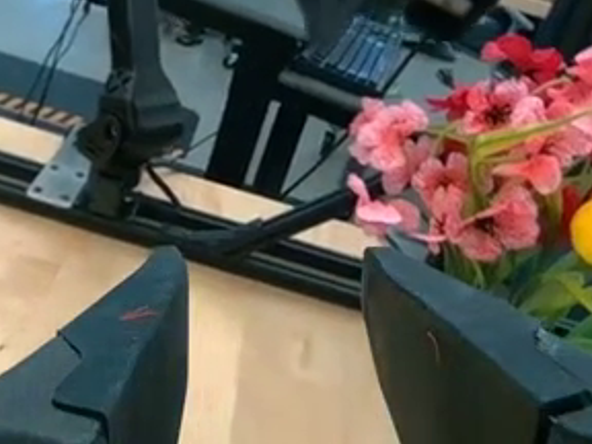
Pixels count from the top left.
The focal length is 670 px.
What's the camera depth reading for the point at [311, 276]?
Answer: 771 millimeters
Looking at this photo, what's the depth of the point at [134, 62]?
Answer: 625 millimeters
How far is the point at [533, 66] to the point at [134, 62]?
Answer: 425 millimeters
